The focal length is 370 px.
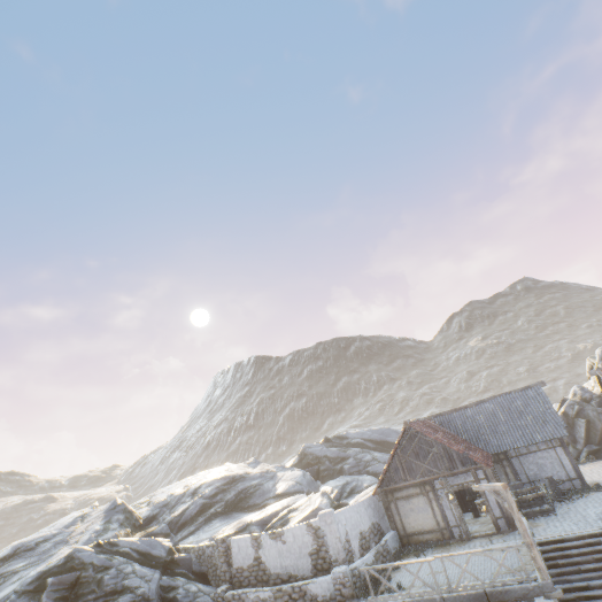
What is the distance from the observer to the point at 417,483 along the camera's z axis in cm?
1961

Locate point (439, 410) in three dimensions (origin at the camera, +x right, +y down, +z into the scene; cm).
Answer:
(2791, 2296, 7531)

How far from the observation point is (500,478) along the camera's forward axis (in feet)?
74.1

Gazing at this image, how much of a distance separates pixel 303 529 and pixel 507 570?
8180 millimetres

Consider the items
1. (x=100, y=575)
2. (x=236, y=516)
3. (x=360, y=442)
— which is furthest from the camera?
(x=360, y=442)

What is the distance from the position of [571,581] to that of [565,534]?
190 centimetres

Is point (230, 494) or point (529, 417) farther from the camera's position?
point (230, 494)

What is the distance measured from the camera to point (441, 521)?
1875cm

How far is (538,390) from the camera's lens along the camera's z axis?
2403 cm

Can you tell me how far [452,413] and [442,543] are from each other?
9295 millimetres

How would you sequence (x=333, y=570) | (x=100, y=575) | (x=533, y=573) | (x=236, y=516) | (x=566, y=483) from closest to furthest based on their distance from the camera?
1. (x=533, y=573)
2. (x=333, y=570)
3. (x=100, y=575)
4. (x=566, y=483)
5. (x=236, y=516)

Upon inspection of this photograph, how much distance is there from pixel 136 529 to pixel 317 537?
16628mm

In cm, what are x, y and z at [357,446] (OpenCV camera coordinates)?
(602, 1602, 3944)

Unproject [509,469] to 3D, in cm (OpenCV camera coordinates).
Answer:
(1257, 1040, 2253)

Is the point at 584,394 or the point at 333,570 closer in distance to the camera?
the point at 333,570

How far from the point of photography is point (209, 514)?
2656 centimetres

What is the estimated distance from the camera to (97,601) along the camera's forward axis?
1565 centimetres

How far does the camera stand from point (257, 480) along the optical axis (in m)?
31.5

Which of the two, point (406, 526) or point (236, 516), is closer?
point (406, 526)

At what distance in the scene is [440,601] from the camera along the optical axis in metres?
12.9

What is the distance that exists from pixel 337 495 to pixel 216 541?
13490 mm

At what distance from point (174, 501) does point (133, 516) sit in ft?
12.3

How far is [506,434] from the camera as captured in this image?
22861 mm
